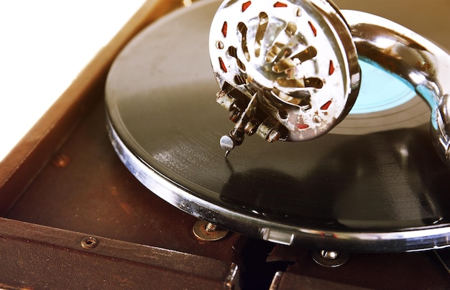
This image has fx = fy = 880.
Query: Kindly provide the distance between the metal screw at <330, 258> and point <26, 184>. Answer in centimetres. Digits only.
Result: 14.6
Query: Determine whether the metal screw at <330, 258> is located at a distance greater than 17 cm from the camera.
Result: yes
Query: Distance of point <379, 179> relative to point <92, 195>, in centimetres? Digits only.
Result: 13.0
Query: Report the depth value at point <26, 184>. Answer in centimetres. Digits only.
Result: 40.8
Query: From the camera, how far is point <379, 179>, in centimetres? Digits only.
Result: 37.1
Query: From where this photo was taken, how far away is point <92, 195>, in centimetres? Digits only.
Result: 40.2
